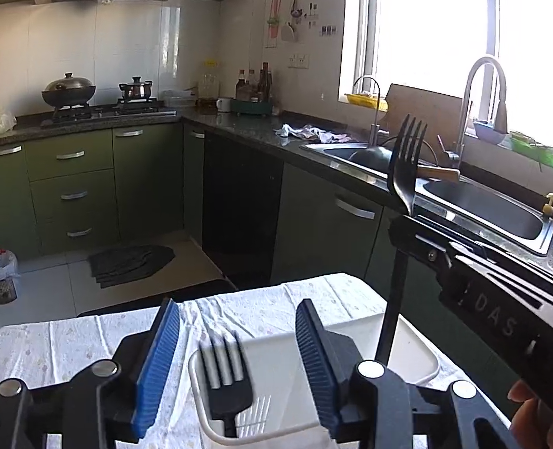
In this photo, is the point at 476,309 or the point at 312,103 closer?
the point at 476,309

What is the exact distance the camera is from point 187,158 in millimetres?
1710

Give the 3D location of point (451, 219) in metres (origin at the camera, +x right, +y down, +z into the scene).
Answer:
(0.371, -0.011, 0.614)

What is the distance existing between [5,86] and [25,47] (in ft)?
0.92

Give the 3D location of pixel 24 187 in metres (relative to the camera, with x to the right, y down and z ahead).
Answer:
(-1.256, -0.197, 1.263)

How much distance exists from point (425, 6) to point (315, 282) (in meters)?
1.37

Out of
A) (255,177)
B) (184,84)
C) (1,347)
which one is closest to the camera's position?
(1,347)

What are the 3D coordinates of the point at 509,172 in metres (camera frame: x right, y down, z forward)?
(0.839, -0.182, 0.929)

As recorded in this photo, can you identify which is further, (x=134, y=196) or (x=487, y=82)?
(x=134, y=196)

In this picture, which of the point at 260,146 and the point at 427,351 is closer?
the point at 427,351

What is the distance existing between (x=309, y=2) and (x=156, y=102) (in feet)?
3.49

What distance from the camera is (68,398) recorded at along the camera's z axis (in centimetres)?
5.5

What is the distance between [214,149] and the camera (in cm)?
142.3

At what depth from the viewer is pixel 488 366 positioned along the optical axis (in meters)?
0.55

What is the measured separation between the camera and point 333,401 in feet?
0.23

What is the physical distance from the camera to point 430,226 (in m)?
0.16

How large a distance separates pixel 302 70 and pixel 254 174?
831 millimetres

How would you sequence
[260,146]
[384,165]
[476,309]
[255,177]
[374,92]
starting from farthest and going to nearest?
[374,92] > [255,177] > [260,146] > [384,165] > [476,309]

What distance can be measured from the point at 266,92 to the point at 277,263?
1.08m

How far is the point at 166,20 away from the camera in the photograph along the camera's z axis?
1834mm

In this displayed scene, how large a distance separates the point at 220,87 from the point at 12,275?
1.83 meters

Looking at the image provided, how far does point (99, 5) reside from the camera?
4.933 ft

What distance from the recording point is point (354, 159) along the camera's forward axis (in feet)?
3.50
